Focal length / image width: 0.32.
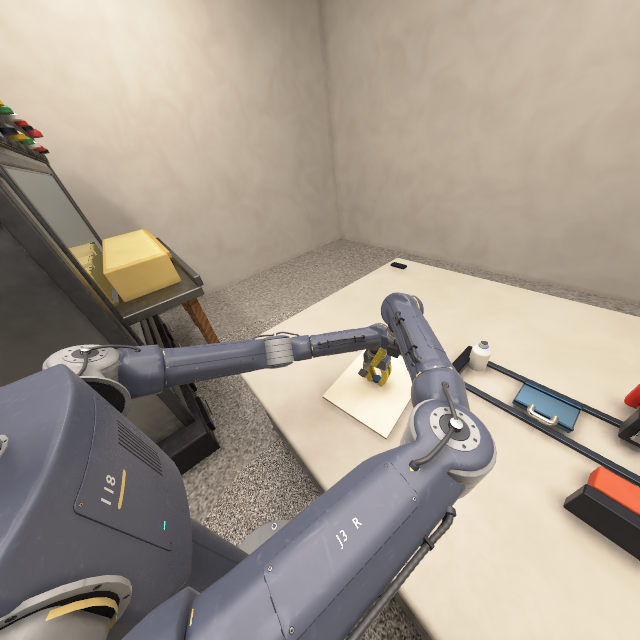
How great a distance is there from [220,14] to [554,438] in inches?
177.01

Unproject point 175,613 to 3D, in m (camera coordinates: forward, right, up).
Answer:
(0.187, -0.116, -0.236)

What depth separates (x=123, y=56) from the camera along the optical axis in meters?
2.240

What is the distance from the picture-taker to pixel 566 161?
6.954 feet

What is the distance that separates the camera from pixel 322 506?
0.248 metres

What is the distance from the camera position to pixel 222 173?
10.242 feet

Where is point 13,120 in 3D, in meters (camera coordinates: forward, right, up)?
(1.349, -1.777, 1.157)

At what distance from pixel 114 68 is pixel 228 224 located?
5.509 feet

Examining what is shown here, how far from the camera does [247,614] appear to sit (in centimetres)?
18.2

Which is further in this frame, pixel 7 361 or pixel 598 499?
pixel 7 361

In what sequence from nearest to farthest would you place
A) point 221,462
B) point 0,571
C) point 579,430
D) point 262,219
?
point 0,571
point 579,430
point 221,462
point 262,219

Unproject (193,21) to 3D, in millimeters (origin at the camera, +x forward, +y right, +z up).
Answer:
(2435, -1324, 3124)

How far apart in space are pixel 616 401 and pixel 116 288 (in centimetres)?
229.6

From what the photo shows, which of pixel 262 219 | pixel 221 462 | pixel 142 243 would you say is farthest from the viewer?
pixel 262 219

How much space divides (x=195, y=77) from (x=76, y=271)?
9.722ft

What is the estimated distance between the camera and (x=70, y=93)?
2.134 m

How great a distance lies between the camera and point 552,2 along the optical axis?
71.19 inches

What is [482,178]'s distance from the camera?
8.655ft

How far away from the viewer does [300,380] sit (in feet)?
3.357

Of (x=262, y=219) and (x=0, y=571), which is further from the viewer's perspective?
(x=262, y=219)

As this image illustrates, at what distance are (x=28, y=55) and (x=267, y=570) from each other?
380.8 cm

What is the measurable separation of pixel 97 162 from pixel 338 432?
11.418 feet

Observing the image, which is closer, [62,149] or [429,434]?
[429,434]
